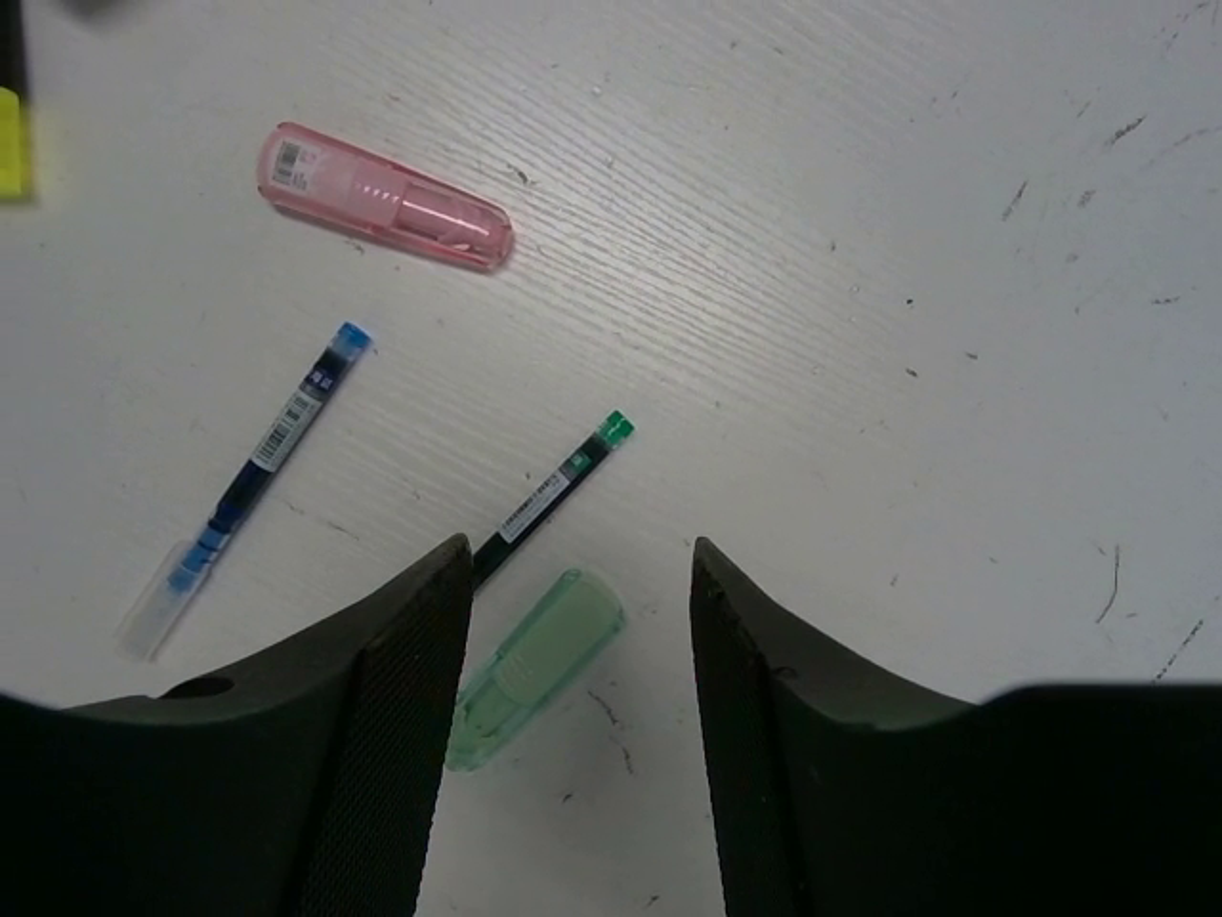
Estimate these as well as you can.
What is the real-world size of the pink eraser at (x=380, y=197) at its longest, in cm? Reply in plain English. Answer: Measured end to end, the pink eraser at (x=380, y=197) is approximately 8.7 cm.
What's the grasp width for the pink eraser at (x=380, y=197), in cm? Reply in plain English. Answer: The width across the pink eraser at (x=380, y=197) works out to 2.6 cm.
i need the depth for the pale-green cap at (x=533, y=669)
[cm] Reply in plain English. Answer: The pale-green cap at (x=533, y=669) lies at roughly 25.8 cm from the camera.
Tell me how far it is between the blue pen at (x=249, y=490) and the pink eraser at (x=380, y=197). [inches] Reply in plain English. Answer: The blue pen at (x=249, y=490) and the pink eraser at (x=380, y=197) are 4.3 in apart.
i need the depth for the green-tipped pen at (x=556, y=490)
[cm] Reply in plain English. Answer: The distance from the camera to the green-tipped pen at (x=556, y=490) is 25.7 cm.
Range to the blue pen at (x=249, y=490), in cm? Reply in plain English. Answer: In this image, the depth of the blue pen at (x=249, y=490) is roughly 25.7 cm.
